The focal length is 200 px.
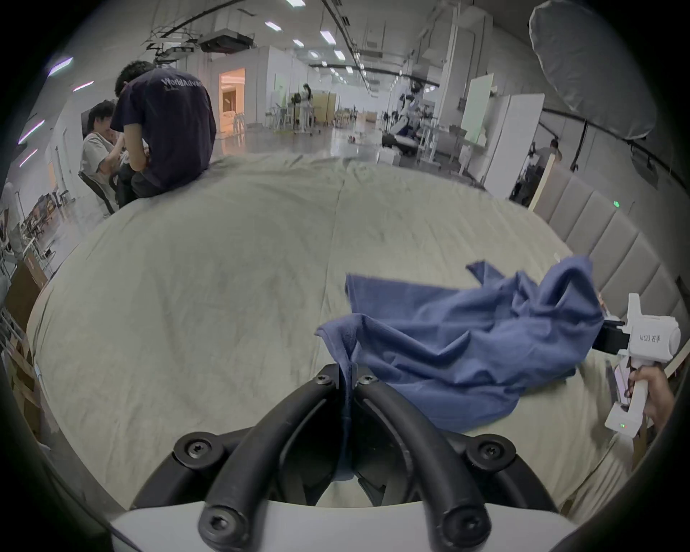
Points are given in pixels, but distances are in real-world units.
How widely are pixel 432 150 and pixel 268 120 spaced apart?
4.730 m

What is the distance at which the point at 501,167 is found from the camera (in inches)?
84.11

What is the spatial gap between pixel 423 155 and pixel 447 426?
15.204 feet

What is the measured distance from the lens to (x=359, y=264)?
320mm

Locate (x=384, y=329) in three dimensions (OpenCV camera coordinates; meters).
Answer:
(0.039, 0.053, 0.200)

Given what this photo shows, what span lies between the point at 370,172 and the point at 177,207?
0.646 m

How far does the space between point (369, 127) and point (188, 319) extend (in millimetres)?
6741

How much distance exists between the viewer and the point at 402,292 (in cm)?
28.1

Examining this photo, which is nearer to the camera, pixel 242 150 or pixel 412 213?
pixel 412 213

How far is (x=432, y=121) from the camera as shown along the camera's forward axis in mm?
3094

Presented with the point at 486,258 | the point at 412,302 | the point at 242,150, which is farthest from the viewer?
the point at 242,150

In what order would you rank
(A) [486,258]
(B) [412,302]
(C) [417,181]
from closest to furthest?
(B) [412,302] < (A) [486,258] < (C) [417,181]

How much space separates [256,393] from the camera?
0.559 ft

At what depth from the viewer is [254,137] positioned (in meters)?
3.951

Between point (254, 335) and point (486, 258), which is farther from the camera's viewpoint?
point (486, 258)

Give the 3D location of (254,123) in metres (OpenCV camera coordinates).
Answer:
(-2.808, -4.754, 4.744)

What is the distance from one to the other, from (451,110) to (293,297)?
19.442 ft

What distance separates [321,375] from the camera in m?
0.091

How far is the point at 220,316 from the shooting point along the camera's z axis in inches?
8.84

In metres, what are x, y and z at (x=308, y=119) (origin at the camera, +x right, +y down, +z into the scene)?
(-1.032, -4.386, 4.550)

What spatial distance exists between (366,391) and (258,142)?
4.945m

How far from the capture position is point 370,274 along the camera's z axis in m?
0.308

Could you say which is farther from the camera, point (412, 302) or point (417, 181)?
point (417, 181)
